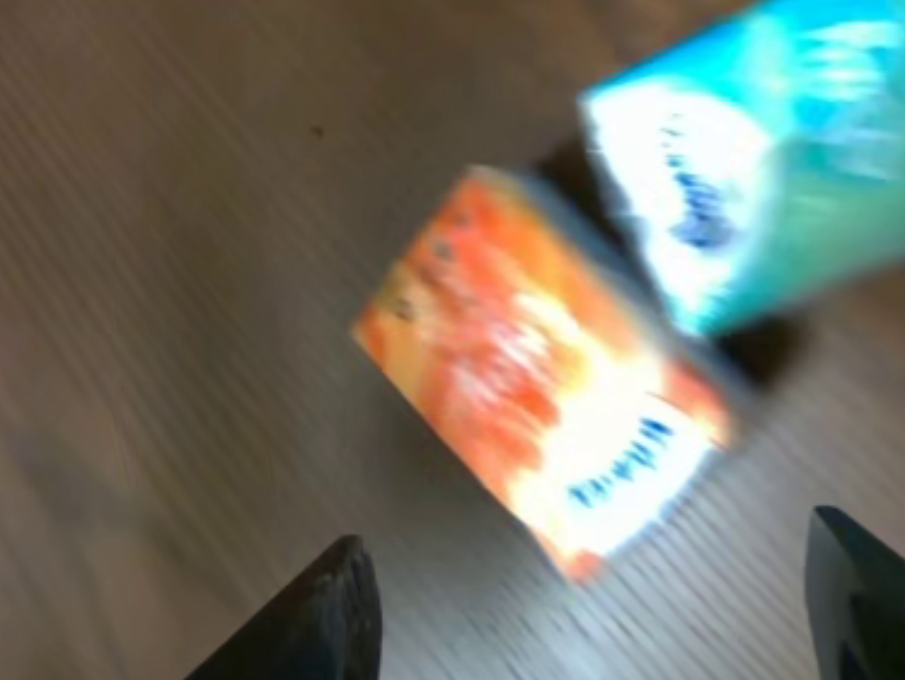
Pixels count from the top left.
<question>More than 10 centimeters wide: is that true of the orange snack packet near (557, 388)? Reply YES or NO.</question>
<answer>NO.</answer>
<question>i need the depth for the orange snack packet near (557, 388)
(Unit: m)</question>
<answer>The camera is 0.150 meters from the orange snack packet near (557, 388).</answer>
